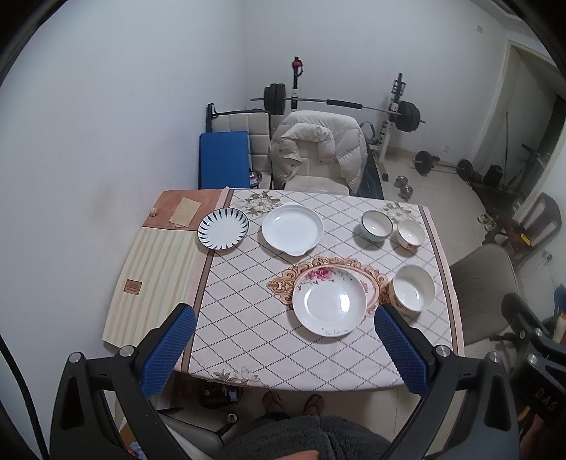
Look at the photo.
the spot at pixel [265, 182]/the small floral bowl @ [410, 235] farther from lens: The spot at pixel [265, 182].
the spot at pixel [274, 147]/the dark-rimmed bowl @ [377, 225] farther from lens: The spot at pixel [274, 147].
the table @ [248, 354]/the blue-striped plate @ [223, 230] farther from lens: The blue-striped plate.
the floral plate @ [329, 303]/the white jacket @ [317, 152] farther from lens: The white jacket.
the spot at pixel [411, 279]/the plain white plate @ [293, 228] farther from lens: The plain white plate @ [293, 228].
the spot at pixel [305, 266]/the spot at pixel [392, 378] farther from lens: The spot at pixel [305, 266].
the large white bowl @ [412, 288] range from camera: 56.5 centimeters.
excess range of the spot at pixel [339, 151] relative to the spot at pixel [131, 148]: 55.7 centimeters.
